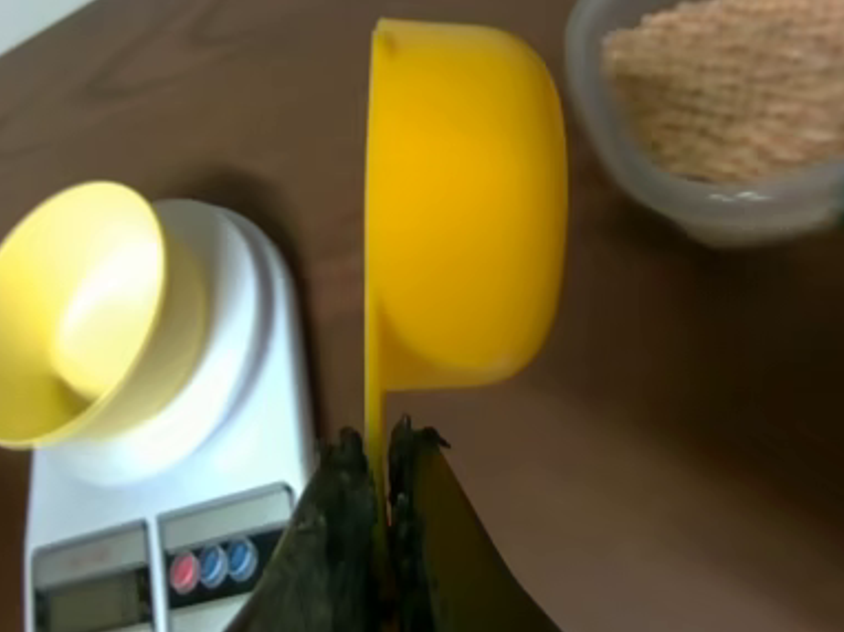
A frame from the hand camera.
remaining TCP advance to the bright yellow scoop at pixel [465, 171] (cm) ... 2.0
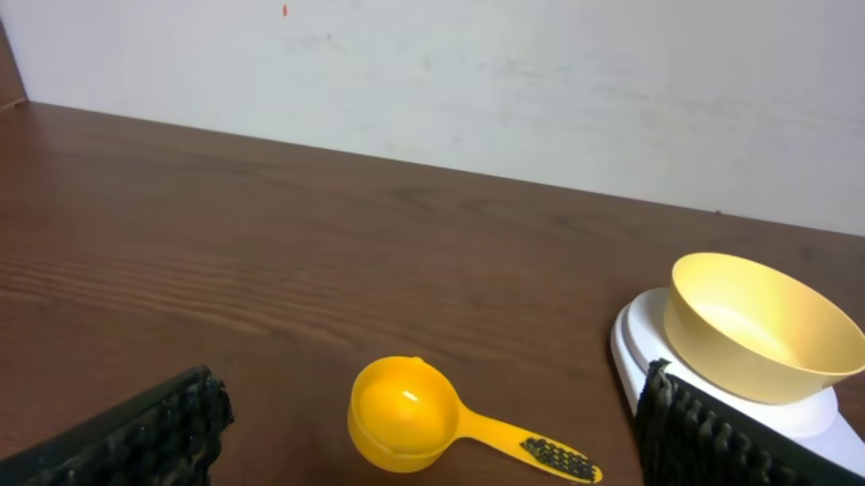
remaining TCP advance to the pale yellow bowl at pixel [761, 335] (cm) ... 19.5
